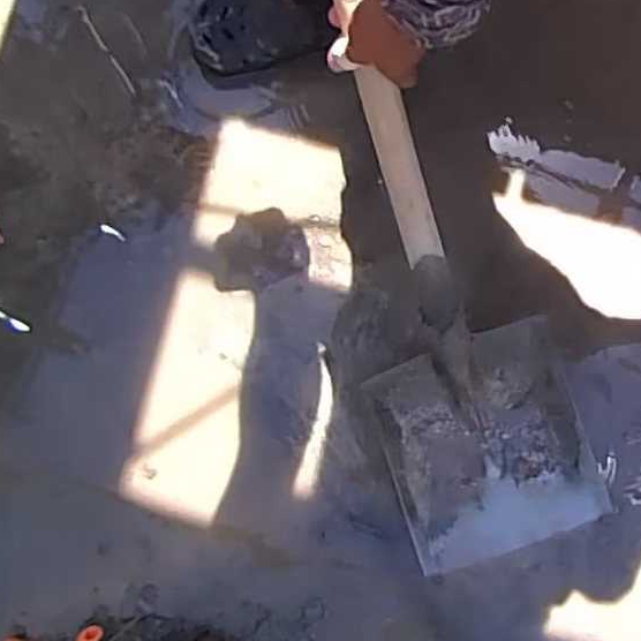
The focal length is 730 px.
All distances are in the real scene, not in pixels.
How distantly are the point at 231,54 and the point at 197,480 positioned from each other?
0.57m

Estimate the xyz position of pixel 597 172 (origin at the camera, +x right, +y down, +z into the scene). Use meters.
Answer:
(0.390, -0.207, 0.996)

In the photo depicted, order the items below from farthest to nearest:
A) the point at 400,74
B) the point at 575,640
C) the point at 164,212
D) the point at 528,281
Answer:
the point at 164,212
the point at 528,281
the point at 575,640
the point at 400,74

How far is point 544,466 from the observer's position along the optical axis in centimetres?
87.0

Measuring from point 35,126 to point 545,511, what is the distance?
2.899ft

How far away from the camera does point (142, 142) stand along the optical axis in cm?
107.8

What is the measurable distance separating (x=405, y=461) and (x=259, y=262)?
33.7 centimetres

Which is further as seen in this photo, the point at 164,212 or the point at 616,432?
the point at 164,212

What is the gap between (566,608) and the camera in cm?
84.3

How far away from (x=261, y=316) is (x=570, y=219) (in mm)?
441

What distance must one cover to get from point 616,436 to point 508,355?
191 millimetres

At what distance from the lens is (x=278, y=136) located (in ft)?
3.49

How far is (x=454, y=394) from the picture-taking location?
0.85m

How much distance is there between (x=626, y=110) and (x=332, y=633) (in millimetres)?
813

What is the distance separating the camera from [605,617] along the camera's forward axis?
83.8 centimetres

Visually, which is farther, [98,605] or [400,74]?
[98,605]

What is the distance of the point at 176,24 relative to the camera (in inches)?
42.21

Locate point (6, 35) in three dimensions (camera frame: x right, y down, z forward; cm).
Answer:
(-45.2, -41.4, 116.2)

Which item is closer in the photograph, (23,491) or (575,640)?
(575,640)

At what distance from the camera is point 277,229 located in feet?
3.33

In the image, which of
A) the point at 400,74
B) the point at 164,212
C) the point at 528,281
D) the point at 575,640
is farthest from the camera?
the point at 164,212

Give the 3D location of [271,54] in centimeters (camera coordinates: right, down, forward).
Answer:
(-6.2, -35.9, 103.3)

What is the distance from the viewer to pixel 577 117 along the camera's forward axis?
99.4cm
